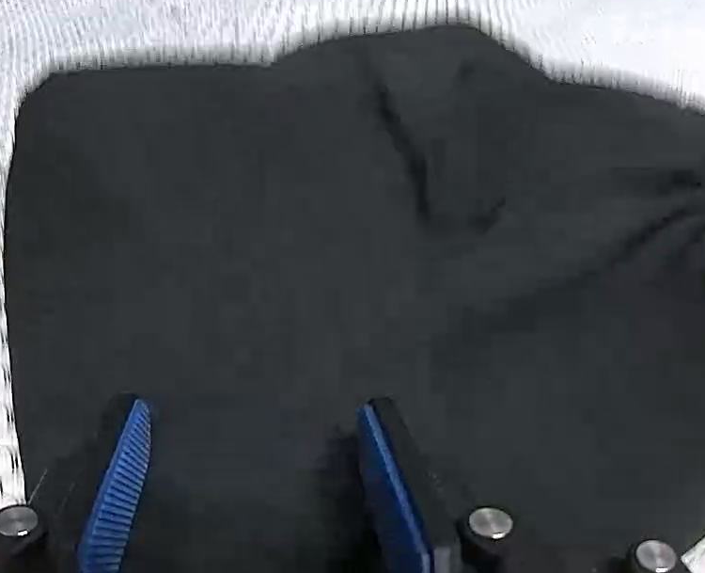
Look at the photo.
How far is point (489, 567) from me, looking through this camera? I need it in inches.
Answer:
3.0 inches
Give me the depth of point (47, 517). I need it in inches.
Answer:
2.8 inches
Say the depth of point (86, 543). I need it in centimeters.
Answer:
7.0 centimeters
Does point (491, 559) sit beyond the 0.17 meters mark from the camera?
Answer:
No
